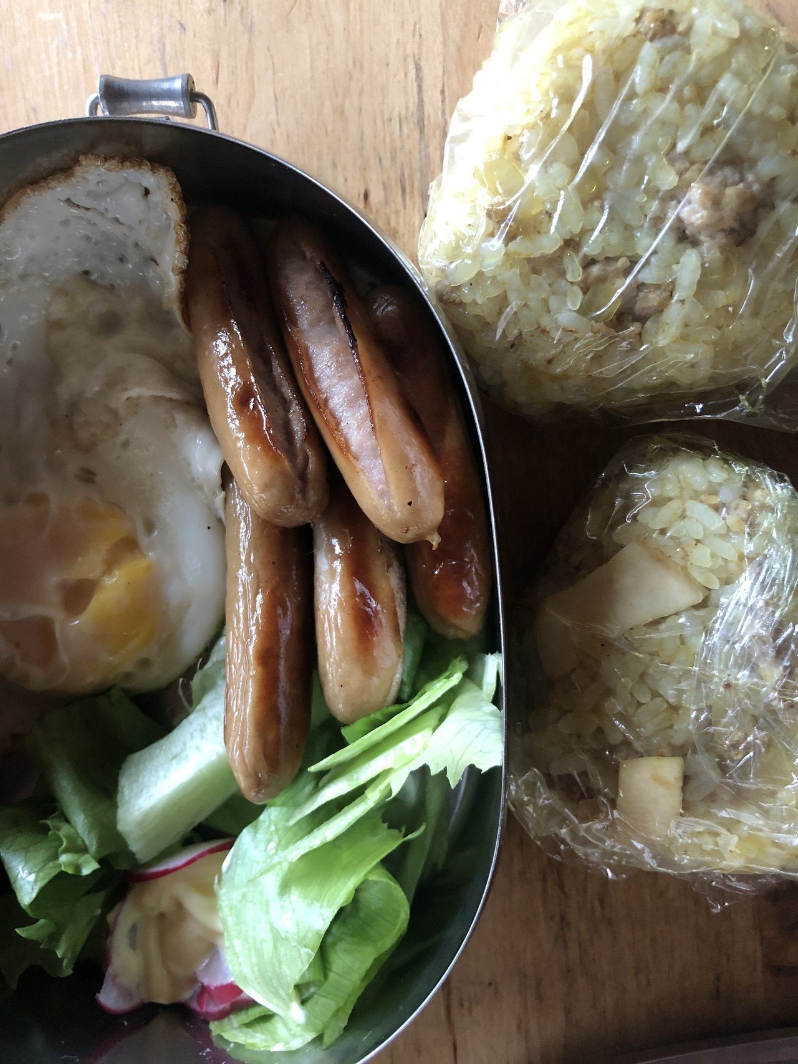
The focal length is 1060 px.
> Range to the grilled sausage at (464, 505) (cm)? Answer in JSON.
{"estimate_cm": 21.4}
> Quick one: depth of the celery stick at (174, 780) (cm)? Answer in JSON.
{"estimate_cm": 23.8}
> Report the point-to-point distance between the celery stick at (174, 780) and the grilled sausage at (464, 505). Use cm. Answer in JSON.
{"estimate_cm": 9.1}
